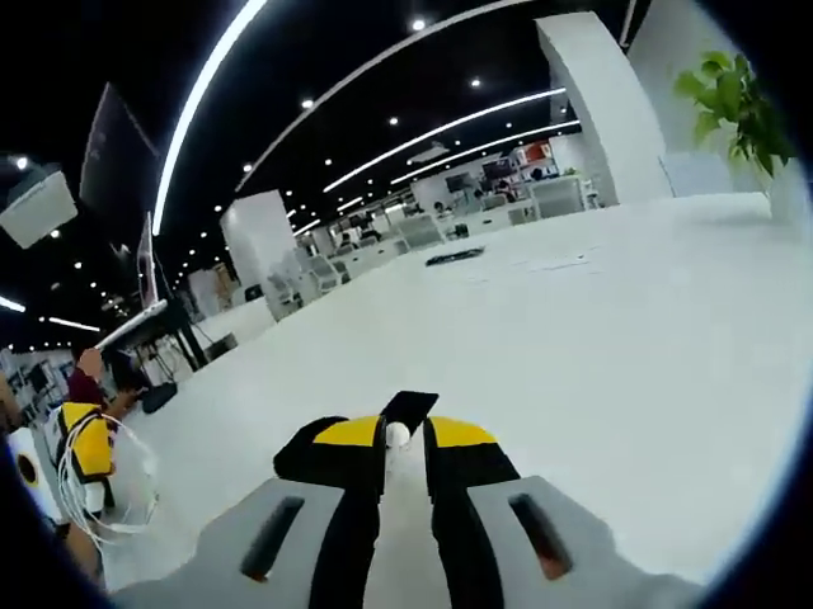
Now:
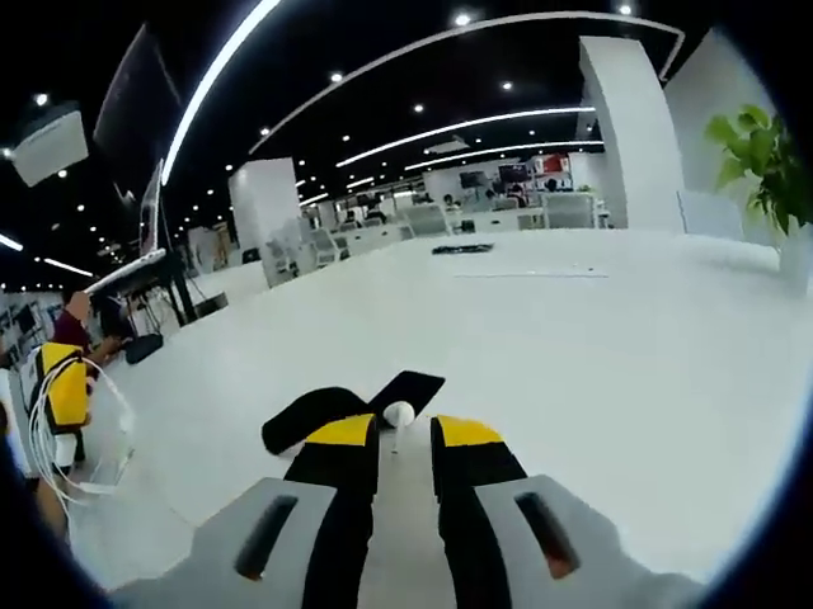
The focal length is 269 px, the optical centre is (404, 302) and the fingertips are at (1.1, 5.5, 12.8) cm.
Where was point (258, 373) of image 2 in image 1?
[269, 407]
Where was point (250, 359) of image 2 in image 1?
[261, 395]
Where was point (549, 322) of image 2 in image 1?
[541, 317]
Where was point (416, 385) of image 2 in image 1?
[411, 404]
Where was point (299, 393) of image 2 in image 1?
[304, 424]
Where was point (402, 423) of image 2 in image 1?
[396, 443]
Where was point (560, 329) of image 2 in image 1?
[553, 322]
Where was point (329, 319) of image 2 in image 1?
[331, 346]
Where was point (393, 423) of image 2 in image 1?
[388, 443]
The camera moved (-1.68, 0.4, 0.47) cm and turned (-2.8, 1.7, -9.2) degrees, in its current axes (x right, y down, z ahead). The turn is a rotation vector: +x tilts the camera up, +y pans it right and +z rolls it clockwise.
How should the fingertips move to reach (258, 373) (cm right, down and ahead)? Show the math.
Match in image 1: (269, 407)
Lens distortion: too large to triangulate
Estimated depth ~ 22.5 cm
Right of the camera ~ -14.0 cm
Down from the camera ~ 6.9 cm
Offset = (right, down, depth) - fingertips = (-14.0, 6.9, 22.5) - (1.1, 5.5, 12.8) = (-15.1, 1.4, 9.7) cm
Between the fingers? no
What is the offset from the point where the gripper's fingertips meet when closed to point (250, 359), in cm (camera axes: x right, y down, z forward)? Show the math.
Match in image 1: (261, 395)
Lens distortion: too large to triangulate
Estimated depth ~ 25.8 cm
Right of the camera ~ -17.0 cm
Down from the camera ~ 6.4 cm
Offset = (right, down, depth) - fingertips = (-17.0, 6.4, 25.8) - (1.1, 5.5, 12.8) = (-18.1, 0.9, 13.0) cm
Between the fingers? no
